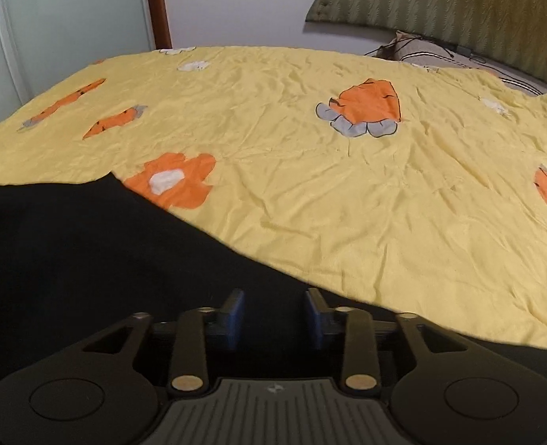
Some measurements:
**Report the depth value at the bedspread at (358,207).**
approximately 0.219 m

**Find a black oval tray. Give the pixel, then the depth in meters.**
no black oval tray in view

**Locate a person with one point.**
not in the image

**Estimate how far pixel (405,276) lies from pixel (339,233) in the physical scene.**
approximately 0.055 m

